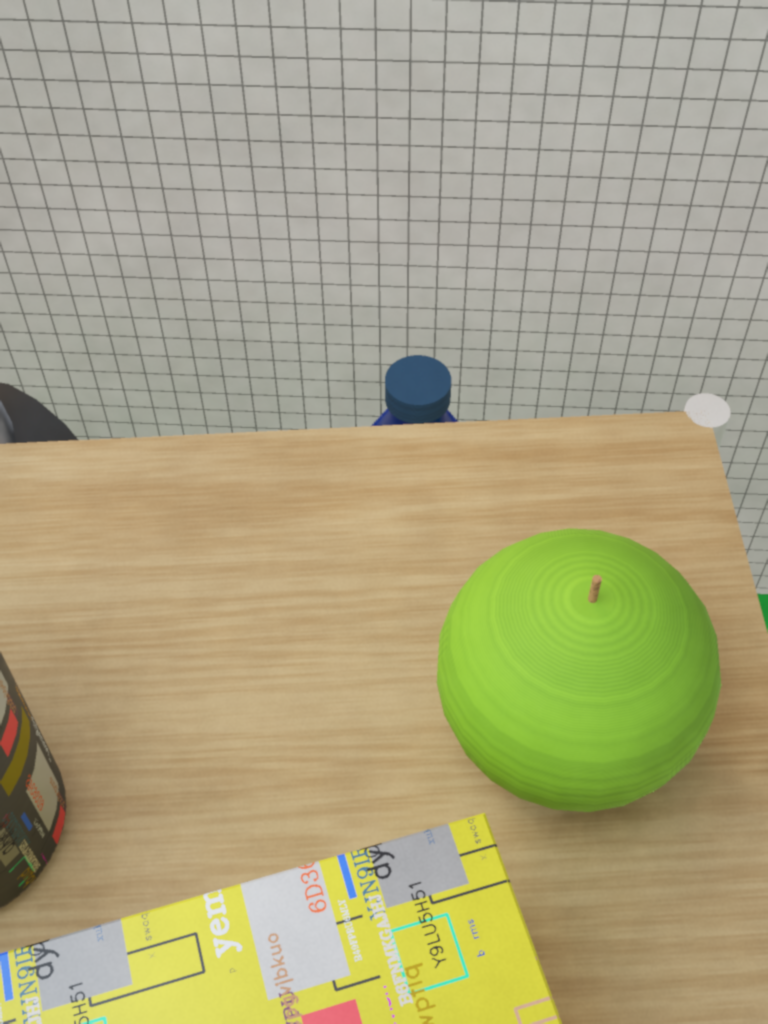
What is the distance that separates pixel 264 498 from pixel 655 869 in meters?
0.185

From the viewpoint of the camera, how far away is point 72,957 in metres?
0.301

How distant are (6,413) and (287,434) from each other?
189 millimetres

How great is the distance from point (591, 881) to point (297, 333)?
2.465 feet

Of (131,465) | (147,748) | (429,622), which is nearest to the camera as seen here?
(147,748)

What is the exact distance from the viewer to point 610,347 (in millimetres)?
1065

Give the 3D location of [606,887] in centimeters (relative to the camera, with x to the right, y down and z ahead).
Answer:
(6.5, 11.0, 37.8)

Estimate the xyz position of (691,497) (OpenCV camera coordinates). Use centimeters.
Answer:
(11.0, -0.5, 46.2)

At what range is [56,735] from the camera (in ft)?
1.341

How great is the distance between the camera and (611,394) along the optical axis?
1111mm

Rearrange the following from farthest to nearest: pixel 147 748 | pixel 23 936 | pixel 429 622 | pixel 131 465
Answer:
pixel 131 465
pixel 429 622
pixel 147 748
pixel 23 936

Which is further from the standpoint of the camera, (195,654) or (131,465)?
(131,465)

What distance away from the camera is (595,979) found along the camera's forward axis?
1.191 ft

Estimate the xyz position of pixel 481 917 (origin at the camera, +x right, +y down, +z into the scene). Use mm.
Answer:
(23, 96, 306)

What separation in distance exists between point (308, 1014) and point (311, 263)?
78.0 centimetres

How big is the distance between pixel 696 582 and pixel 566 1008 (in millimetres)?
152

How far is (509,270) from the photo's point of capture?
3.287ft

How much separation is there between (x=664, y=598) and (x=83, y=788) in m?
0.186

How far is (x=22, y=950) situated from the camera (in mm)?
302

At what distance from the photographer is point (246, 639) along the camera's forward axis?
1.407ft

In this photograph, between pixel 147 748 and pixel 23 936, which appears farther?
pixel 147 748

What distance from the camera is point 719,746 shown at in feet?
1.328
